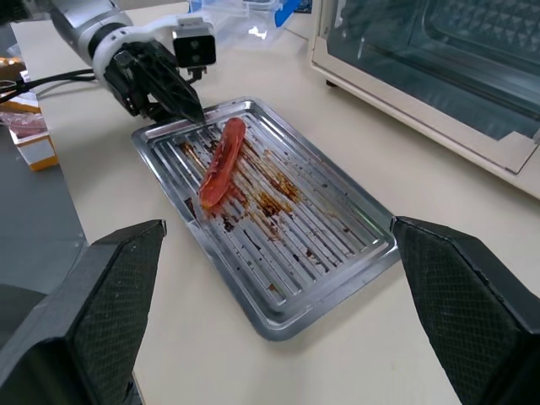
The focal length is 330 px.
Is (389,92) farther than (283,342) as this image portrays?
Yes

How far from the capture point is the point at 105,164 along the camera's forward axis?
12.78 inches

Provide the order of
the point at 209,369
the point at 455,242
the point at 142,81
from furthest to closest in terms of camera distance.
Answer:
the point at 142,81
the point at 209,369
the point at 455,242

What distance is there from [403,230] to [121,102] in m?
0.292

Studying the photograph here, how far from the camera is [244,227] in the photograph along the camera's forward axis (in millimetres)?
263

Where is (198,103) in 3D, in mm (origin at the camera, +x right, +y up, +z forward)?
(-58, 86, 288)

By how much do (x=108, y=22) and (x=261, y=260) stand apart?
0.260 metres

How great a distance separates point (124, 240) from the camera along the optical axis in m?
0.077

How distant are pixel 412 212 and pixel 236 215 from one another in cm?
14.8

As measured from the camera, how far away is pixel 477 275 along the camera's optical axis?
0.066 metres

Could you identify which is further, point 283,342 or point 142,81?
point 142,81

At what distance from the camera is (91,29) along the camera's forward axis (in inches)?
11.78

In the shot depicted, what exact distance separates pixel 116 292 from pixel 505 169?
327 mm

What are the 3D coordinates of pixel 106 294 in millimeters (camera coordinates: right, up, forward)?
(-31, -18, 65)

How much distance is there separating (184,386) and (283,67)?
427 mm

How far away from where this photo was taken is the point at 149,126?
0.334 metres

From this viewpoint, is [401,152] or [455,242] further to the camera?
[401,152]

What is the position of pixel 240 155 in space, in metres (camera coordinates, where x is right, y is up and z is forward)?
(-0.025, 0.045, 0.323)

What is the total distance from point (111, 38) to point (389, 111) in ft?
0.912

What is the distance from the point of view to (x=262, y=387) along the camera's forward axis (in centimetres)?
18.7

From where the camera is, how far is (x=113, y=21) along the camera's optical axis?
30.7cm

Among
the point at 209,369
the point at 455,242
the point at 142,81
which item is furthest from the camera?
the point at 142,81

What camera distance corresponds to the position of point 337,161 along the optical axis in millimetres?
330
